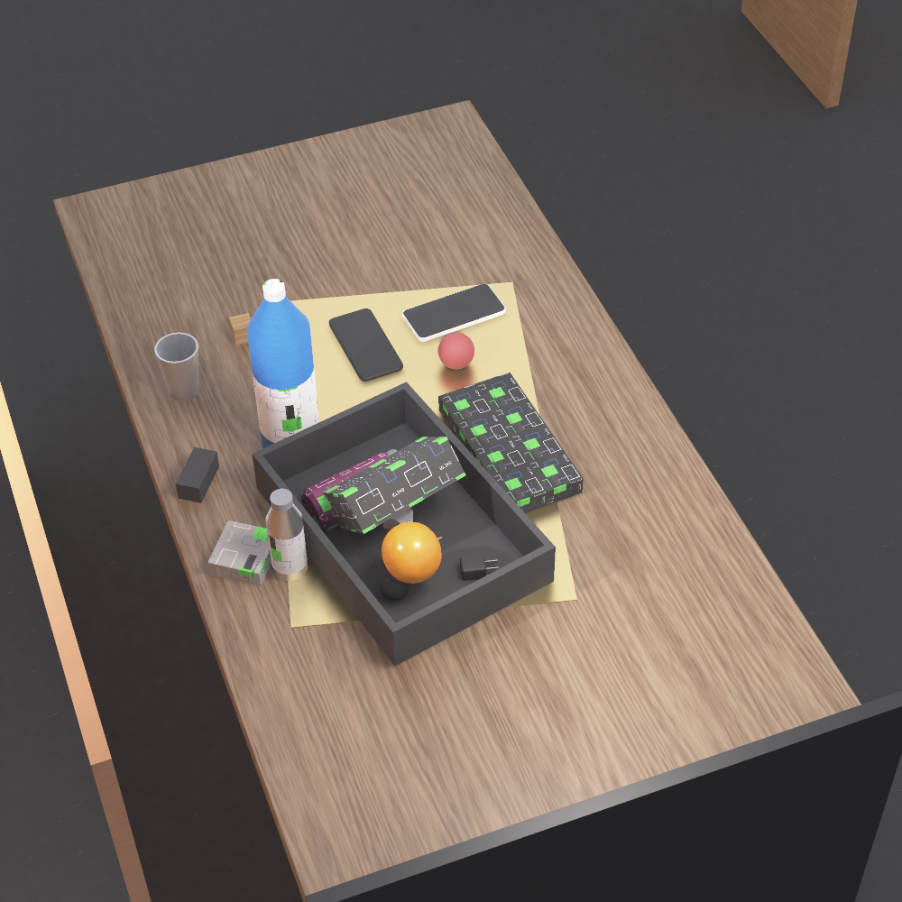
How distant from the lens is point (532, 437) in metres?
2.609

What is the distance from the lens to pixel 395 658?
2.363m

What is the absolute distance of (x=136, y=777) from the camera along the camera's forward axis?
9.867ft

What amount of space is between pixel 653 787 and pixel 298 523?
61.3 cm

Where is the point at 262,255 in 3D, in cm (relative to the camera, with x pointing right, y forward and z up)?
(-31.2, 294.2, 32.3)

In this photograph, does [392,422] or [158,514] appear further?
[158,514]

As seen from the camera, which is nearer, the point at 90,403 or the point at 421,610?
the point at 421,610

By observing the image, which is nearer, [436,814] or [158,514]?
[436,814]

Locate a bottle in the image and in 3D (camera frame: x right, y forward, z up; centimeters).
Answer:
(286,537), at (-22.2, 240.5, -11.6)

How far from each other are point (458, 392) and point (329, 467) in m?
0.228

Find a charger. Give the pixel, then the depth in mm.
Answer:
(475, 566), 2455 mm

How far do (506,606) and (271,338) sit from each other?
0.489m

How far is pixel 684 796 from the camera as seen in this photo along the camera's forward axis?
2.144 meters

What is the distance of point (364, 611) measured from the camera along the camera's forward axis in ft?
7.829

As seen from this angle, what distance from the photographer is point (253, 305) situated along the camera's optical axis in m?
2.860

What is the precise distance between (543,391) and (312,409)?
0.374 metres

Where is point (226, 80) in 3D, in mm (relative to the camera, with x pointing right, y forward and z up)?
(-547, 4345, 904)

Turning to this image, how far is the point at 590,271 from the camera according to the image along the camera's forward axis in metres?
3.860

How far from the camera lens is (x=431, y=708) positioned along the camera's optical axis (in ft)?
7.646
